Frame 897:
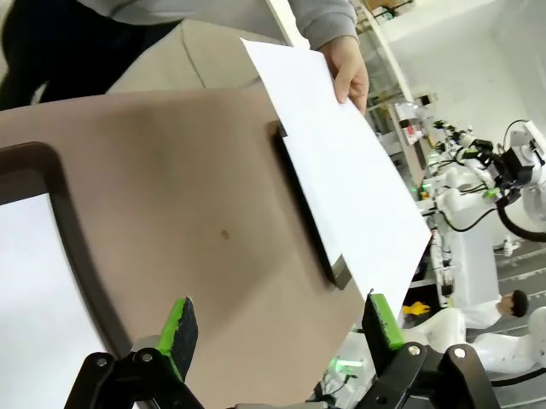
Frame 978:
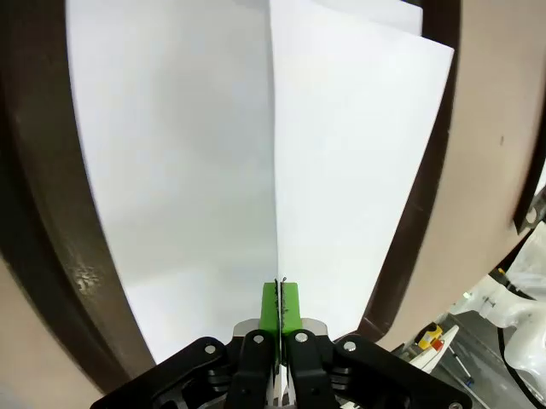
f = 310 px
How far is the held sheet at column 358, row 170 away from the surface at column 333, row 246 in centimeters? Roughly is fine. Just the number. 6
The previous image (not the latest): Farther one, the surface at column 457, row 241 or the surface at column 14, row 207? surface at column 457, row 241
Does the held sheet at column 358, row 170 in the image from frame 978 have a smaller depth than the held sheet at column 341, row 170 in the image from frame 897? yes
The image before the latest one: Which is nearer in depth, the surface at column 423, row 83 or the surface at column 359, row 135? surface at column 359, row 135
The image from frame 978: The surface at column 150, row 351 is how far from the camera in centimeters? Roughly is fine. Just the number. 19
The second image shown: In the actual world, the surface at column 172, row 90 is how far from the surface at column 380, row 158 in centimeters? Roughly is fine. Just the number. 14
